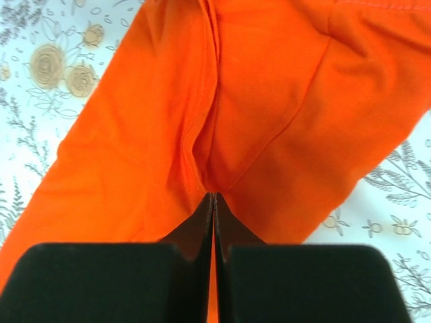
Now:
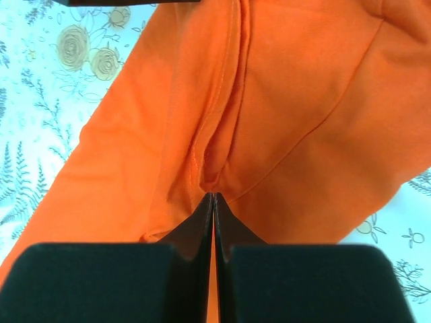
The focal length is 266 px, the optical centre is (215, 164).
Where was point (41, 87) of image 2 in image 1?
[15, 105]
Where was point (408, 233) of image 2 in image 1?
[367, 224]
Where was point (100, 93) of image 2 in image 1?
[77, 109]
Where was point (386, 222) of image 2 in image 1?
[348, 215]
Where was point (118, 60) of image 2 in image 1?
[94, 77]
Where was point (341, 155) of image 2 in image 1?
[304, 157]
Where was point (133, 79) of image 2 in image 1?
[109, 95]
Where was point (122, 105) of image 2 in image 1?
[99, 120]
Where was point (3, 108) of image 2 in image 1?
out of view
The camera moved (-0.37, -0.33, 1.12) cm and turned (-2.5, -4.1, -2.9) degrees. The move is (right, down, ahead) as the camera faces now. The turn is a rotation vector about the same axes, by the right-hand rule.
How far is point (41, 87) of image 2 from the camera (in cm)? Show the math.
In image 1: (15, 105)
Lens distortion: small
Corrected for the turn = (15, 105) rotated by (2.5, 4.1, 2.9) degrees = (45, 87)
Parallax in x = 45 − 41 = 4 px, too small to triangulate
Depth ≈ 24.6 cm
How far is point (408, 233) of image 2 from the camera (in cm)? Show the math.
In image 1: (367, 224)
Lens distortion: small
Corrected for the turn = (367, 224) rotated by (2.5, 4.1, 2.9) degrees = (389, 223)
Parallax in x = 389 − 408 = -19 px
Pixels from centre = 389 − 215 = 174 px
Depth = (focal length × move right − pixels from centre × move ahead) / parallax = (266 × (-0.37) − 174 × 1.12) / (-19) = (-98.42 − 194.88) / (-19) = -293.3 / (-19) = 15.4 cm
